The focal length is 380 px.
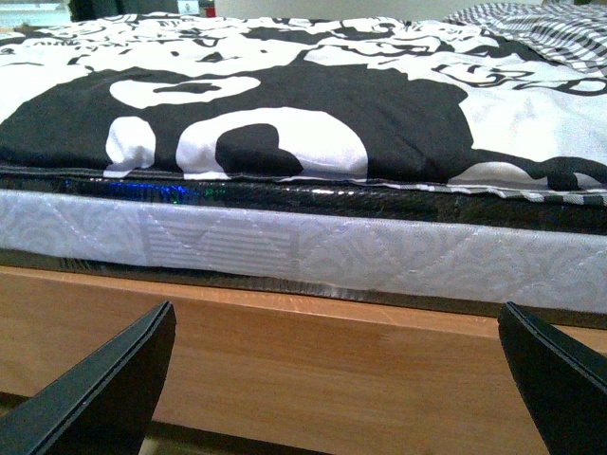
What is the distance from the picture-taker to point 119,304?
0.903 feet

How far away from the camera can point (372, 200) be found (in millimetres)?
221

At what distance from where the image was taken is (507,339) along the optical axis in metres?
0.094

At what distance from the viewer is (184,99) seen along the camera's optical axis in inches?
10.72

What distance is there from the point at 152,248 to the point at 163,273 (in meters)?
0.021

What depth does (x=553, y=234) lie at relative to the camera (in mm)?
213

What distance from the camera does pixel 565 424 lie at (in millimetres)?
76

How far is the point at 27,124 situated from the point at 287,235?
202mm

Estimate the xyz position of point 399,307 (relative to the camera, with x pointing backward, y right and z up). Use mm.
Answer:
(-250, 64, -50)

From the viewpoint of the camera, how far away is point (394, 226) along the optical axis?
0.736ft

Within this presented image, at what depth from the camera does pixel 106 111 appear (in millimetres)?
264

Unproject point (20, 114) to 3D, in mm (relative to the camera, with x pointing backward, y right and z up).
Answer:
(-271, -206, 86)

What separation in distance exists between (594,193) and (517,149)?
0.046 m

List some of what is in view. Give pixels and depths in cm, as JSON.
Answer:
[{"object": "quilted white mattress", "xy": [285, 250], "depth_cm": 24.5}]

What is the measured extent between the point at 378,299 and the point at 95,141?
8.44 inches
